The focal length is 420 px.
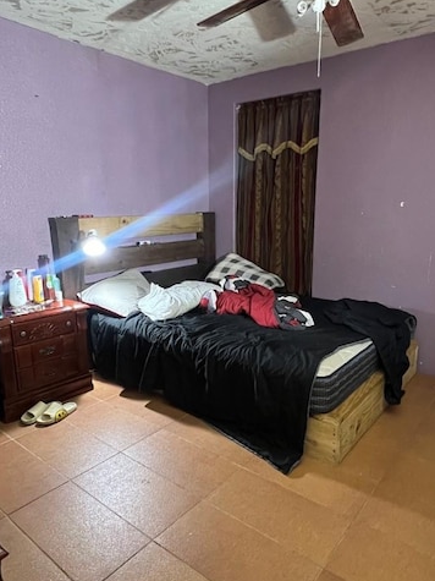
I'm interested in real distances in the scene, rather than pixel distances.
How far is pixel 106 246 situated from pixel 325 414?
7.60 ft

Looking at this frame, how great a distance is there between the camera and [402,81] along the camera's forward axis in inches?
123

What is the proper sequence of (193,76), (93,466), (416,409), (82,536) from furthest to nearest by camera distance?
(193,76) > (416,409) > (93,466) > (82,536)

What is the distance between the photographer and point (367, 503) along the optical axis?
6.18 feet

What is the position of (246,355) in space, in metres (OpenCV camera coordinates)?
(0.17, 0.38, 2.40)

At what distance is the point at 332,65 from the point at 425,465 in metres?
3.07

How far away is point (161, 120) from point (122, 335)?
2.10 m

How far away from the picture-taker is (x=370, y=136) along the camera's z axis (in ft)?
10.9

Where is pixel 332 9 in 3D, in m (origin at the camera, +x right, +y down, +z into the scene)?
(0.56, -1.35, 2.05)

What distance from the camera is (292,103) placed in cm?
375

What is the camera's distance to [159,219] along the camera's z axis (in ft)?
13.2

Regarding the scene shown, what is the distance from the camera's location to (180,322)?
3.01m

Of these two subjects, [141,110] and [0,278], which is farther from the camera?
[141,110]

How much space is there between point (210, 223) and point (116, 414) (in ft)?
7.65

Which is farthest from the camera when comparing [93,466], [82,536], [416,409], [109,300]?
[109,300]

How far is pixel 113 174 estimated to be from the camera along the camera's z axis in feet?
11.8

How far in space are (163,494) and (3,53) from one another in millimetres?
2889

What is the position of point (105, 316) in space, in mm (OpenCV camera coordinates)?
(-854, 205, 3251)

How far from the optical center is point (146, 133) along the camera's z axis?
382cm

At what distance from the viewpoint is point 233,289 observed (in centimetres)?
348

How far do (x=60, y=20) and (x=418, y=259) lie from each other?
3.02m

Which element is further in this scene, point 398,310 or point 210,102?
point 210,102
